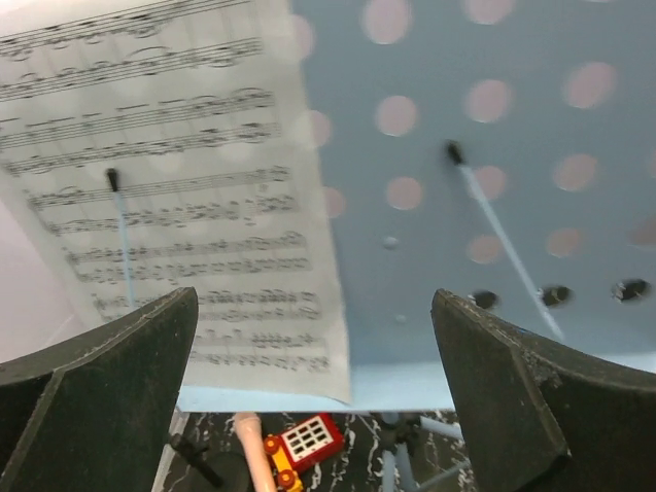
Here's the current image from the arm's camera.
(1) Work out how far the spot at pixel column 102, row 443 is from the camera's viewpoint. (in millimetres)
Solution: 82 mm
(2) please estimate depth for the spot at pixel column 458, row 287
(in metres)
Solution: 0.255 m
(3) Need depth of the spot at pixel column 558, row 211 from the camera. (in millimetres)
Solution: 218 mm
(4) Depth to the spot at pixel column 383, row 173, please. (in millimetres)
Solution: 215 mm
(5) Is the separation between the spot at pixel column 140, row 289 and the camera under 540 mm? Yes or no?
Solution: yes
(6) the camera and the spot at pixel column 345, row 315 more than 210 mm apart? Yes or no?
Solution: yes
